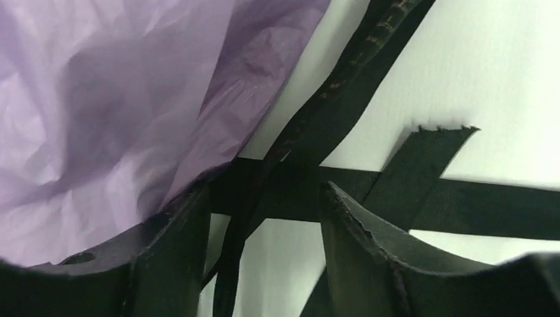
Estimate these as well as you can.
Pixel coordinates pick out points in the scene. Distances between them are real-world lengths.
Query: What's the straight distance from the point at <500, 121> over to the point at <465, 165>?
Result: That's roughly 2.7 centimeters.
Query: What's the depth of the point at <469, 143> in this frame?
Result: Approximately 16.8 centimeters.
Query: Camera distance of the point at <500, 121>?
Result: Its depth is about 17.0 centimeters.
Query: Say the depth of the point at <465, 165>.
Result: Looks like 16.8 centimeters.
Query: Find the distance between the point at <390, 34> and the camera.
Result: About 15.1 centimeters from the camera.
